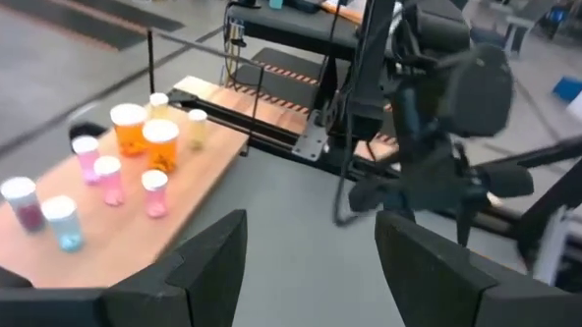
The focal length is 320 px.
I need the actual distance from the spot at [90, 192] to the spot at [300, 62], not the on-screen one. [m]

2.70

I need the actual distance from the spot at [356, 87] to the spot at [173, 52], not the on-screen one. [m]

2.55

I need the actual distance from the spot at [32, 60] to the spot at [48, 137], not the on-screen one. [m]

0.91

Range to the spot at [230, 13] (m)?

0.82

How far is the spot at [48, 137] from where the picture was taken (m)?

1.64

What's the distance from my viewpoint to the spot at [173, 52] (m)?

2.68

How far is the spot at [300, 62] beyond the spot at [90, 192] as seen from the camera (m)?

2.50

